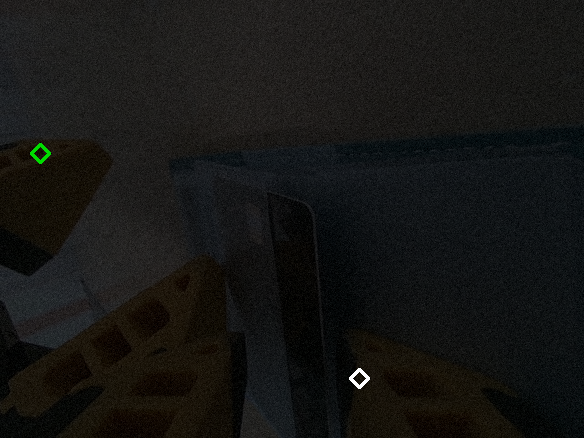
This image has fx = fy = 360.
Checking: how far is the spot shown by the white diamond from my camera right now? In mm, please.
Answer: 70
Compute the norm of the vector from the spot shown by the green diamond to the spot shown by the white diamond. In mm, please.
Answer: 177
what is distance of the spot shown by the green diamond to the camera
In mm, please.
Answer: 170
